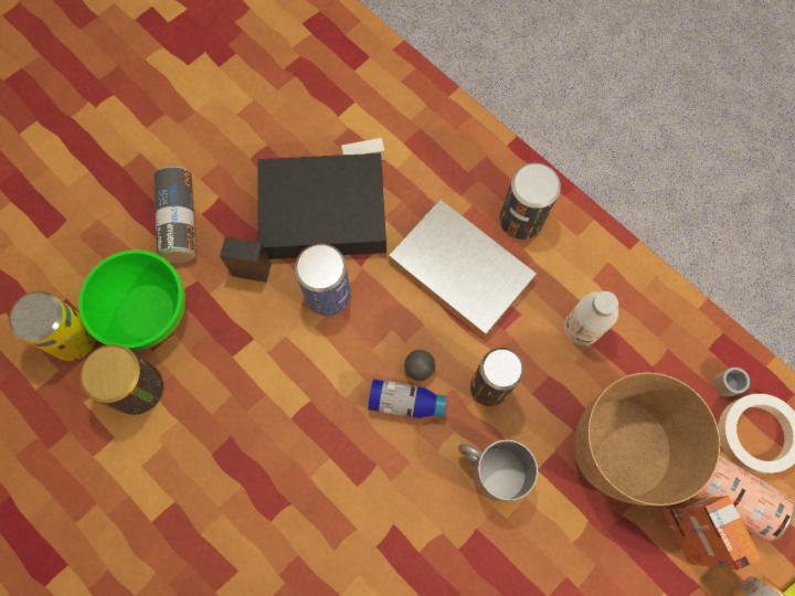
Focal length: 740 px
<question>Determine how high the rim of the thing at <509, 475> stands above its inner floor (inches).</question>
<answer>3.1 inches</answer>
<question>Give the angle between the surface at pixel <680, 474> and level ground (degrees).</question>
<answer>82 deg</answer>
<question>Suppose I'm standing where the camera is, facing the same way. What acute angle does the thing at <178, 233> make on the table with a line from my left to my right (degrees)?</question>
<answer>83 deg</answer>
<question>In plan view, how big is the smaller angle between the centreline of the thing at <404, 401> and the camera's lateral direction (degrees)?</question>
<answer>10 deg</answer>
